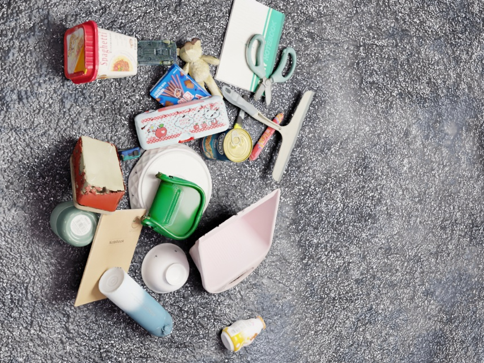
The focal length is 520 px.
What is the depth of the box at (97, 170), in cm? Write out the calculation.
Edges: (97, 139), (97, 213)
Real span ≈ 14.5 cm
Span in the image = 213 − 139 = 74 px
Depth = focal length × real span ÷ span in the image = 520 × 14.5 ÷ 74 = 101.9 cm
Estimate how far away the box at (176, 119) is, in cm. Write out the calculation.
Edges: (136, 133), (227, 111)
Real span ≈ 20.3 cm
Span in the image = √((227 − 136)² + (133 − 111)²) = 94 px
Depth = focal length × real span ÷ span in the image = 520 × 20.3 ÷ 94 = 112.3 cm
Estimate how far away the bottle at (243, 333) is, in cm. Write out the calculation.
Edges: (222, 343), (263, 320)
Real span ≈ 11.5 cm
Span in the image = √((263 − 222)² + (343 − 320)²) = 47 px
Depth = focal length × real span ÷ span in the image = 520 × 11.5 ÷ 47 = 127.2 cm
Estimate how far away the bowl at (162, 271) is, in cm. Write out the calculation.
Edges: (165, 243), (165, 293)
Real span ≈ 11.4 cm
Span in the image = 293 − 243 = 50 px
Depth = focal length × real span ÷ span in the image = 520 × 11.4 ÷ 50 = 118.6 cm
